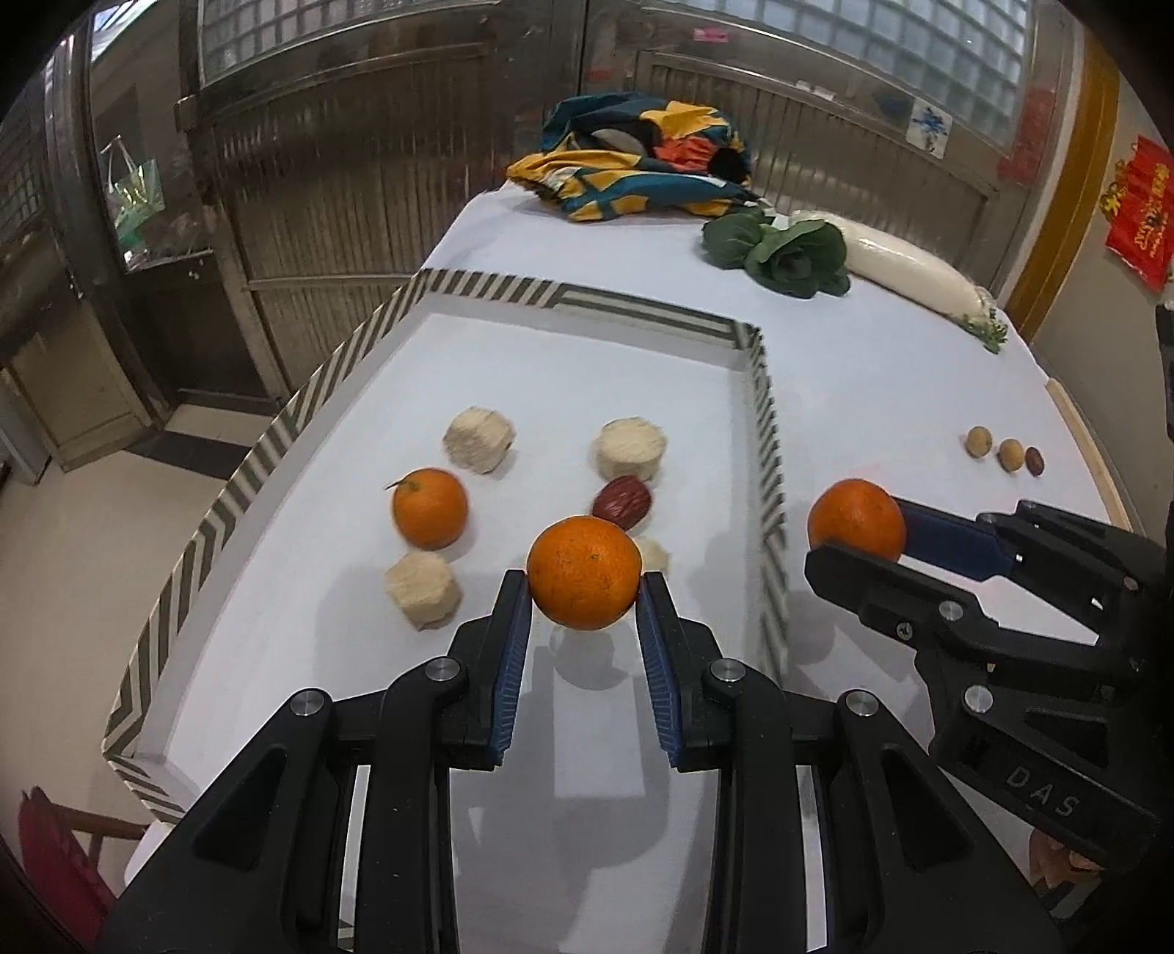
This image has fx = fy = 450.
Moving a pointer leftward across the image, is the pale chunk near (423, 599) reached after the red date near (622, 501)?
yes
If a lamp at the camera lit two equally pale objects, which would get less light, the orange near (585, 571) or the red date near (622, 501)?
the red date
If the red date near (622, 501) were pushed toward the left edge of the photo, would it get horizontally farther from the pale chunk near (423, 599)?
no
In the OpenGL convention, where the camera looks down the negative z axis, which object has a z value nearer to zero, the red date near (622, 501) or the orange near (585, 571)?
the orange
